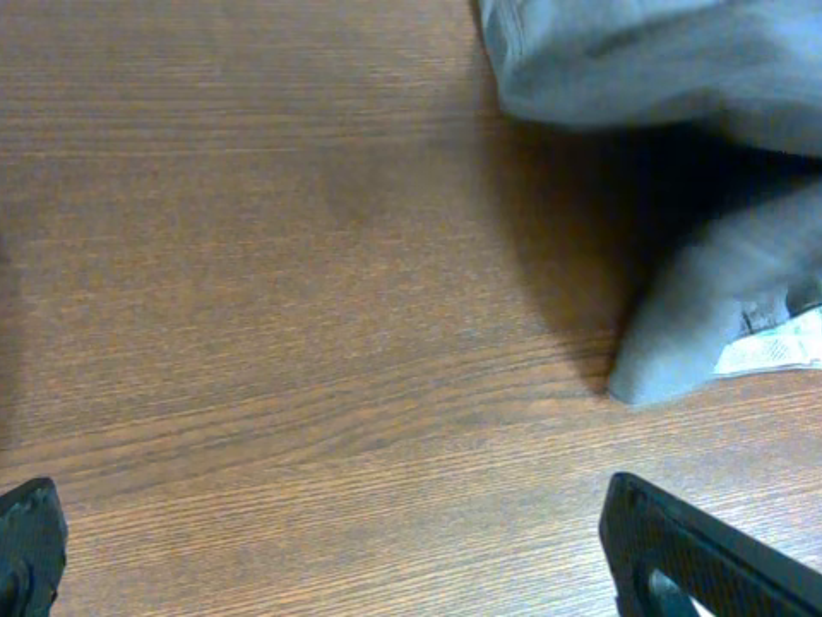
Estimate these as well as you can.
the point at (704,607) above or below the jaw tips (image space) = Below
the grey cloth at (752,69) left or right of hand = Right
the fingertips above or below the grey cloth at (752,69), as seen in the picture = Below
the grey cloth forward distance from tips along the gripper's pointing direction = 210 millimetres
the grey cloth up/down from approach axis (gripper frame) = 60 millimetres up
